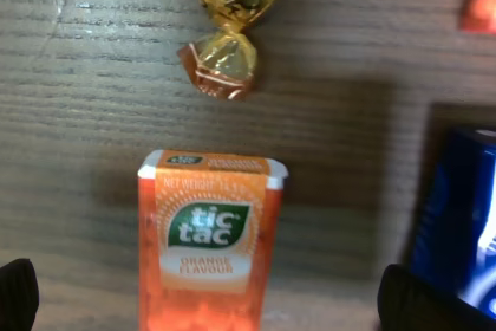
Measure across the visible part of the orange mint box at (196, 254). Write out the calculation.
Real size ≈ 3.5 cm
Endpoints: (140, 251), (270, 260)
Size in pixels = √((270 − 140)² + (260 − 251)²) = 130 px
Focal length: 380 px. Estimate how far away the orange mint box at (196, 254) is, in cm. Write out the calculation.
Depth = focal length × real size ÷ size in pixels = 380 × 3.5 ÷ 130 = 10.2 cm
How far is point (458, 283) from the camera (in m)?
0.091
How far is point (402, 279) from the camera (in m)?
0.084
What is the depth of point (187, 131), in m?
0.107
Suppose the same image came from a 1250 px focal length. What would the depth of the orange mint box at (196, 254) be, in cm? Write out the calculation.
Depth = focal length × real size ÷ size in pixels = 1250 × 3.5 ÷ 130 = 33.7 cm
